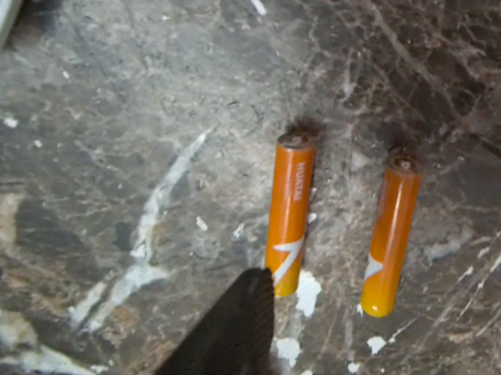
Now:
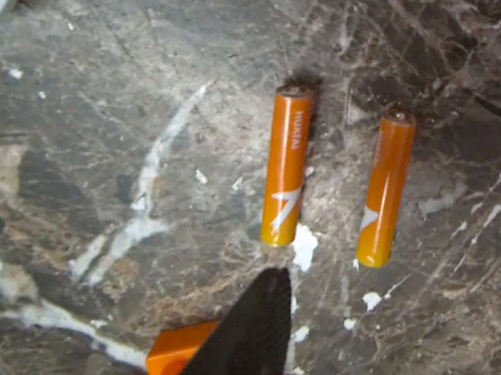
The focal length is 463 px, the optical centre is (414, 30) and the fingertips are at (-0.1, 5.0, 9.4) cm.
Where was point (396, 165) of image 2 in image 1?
[402, 216]
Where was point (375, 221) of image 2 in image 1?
[379, 272]
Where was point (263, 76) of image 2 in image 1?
[264, 123]
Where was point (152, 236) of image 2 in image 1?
[152, 283]
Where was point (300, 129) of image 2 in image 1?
[302, 181]
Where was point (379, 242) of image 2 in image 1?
[383, 294]
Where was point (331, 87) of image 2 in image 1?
[334, 133]
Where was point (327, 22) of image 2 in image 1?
[330, 69]
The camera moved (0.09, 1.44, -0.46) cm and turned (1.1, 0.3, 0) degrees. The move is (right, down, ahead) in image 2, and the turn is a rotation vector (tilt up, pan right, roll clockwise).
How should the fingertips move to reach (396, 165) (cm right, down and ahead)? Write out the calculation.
Same point in image 1: (402, 216)
Lens distortion: small
Corrected for the turn = (402, 216) rotated by (-1.1, -0.3, 0) degrees = (399, 226)
Disparity in y = 226 - 165 = 61 px
Pixels from centre = 226 - 30 = 196 px
Depth = (focal length · move down - pixels from centre · move ahead) / disparity = (463 · 1.44 - 196 · (-0.46)) / 61 = (666.72 - (-90.16)) / 61 = 756.88 / 61 = 12.4 cm
Right of the camera ≈ -0.5 cm
Down from the camera ≈ 3.4 cm
Offset = (right, down, depth) - fingertips = (-0.5, 3.4, 12.4) - (-0.1, 5.0, 9.4) = (-0.4, -1.6, 3.0) cm
If I closed now, would that point be between the fingertips? no
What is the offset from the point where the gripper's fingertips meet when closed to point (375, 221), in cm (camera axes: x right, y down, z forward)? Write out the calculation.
Same point in image 1: (379, 272)
Lens distortion: small
Corrected for the turn = (379, 272) rotated by (-1.1, -0.3, 0) degrees = (376, 284)
Disparity in y = 284 - 221 = 63 px
Pixels from centre = 284 - 30 = 254 px
Depth = (focal length · move down - pixels from centre · move ahead) / disparity = (463 · 1.44 - 254 · (-0.46)) / 63 = (666.72 - (-116.84)) / 63 = 783.56 / 63 = 12.4 cm
Right of the camera ≈ -1.1 cm
Down from the camera ≈ 4.8 cm
Offset = (right, down, depth) - fingertips = (-1.1, 4.8, 12.4) - (-0.1, 5.0, 9.4) = (-1.0, -0.2, 3.0) cm
If I closed now, would that point be between the fingertips? no
